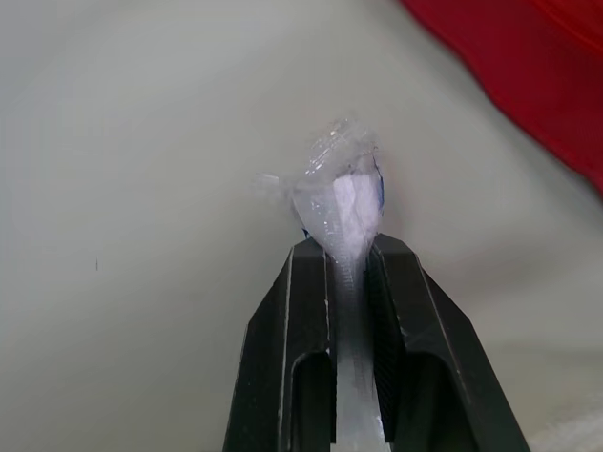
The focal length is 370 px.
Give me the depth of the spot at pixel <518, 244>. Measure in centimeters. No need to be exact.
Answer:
Looks like 11 centimeters.
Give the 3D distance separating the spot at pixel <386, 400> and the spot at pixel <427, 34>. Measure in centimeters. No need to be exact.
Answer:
About 11 centimeters apart.
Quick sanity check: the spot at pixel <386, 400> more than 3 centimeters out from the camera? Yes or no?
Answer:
Yes.
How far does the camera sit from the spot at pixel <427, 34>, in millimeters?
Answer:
Roughly 122 millimeters from the viewpoint.
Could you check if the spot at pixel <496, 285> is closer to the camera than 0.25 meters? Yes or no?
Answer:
Yes.
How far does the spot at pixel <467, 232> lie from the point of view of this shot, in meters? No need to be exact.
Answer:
Maybe 0.11 meters.
